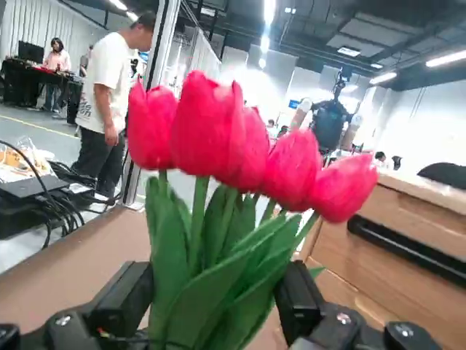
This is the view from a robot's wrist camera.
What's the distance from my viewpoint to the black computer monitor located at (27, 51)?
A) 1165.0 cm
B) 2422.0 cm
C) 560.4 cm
C
